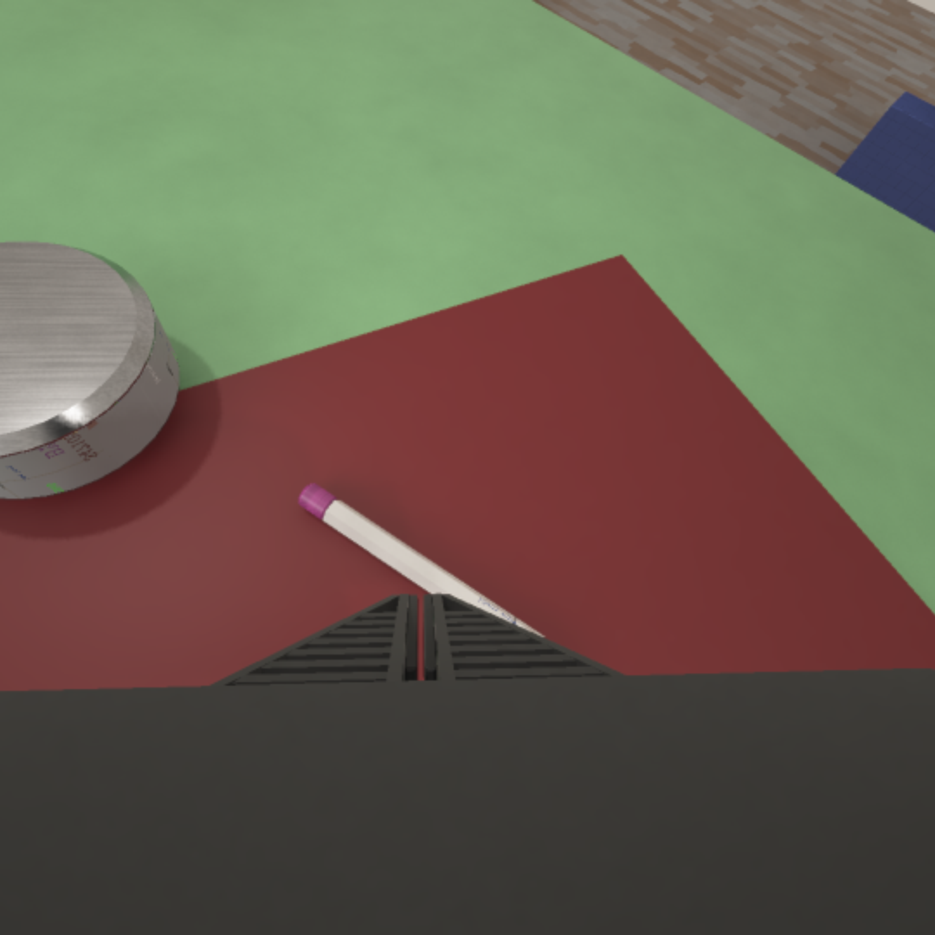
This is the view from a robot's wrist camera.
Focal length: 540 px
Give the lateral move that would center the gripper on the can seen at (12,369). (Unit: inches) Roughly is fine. 5 inches left
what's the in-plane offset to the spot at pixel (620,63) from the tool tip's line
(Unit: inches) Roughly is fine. 5 inches right; 11 inches up
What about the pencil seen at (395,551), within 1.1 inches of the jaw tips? no
